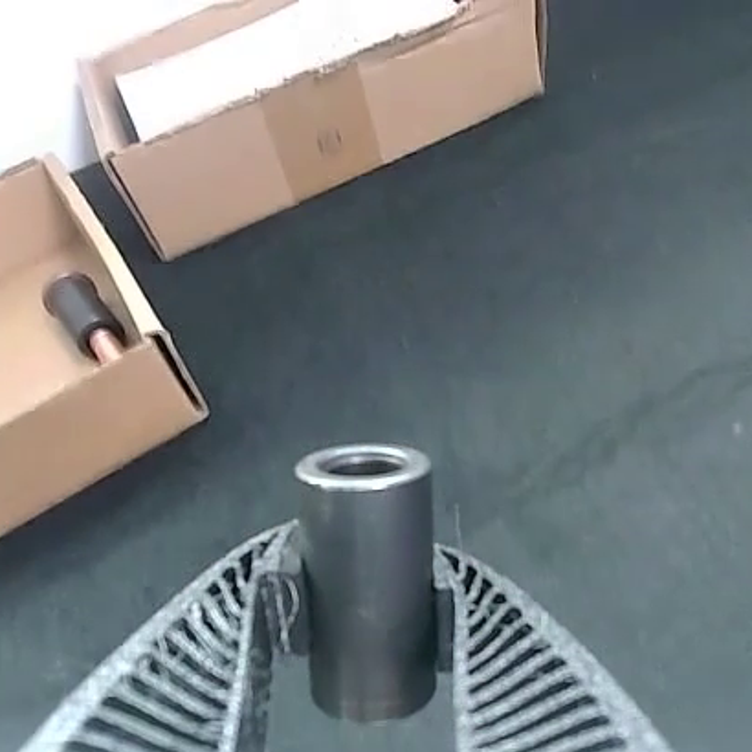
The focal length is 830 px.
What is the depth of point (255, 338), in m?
0.324
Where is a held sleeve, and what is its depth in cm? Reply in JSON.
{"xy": [365, 608], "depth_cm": 12.0}
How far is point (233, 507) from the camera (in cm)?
27.0
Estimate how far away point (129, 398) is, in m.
0.269
